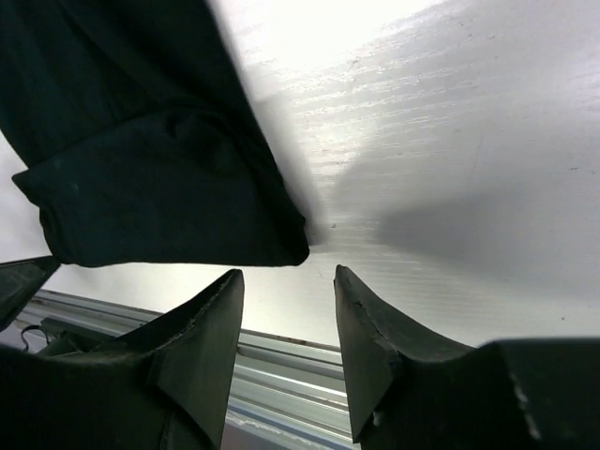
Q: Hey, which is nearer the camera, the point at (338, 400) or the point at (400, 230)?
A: point at (400, 230)
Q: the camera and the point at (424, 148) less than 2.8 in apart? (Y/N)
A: N
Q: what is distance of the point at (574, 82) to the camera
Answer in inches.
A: 4.0
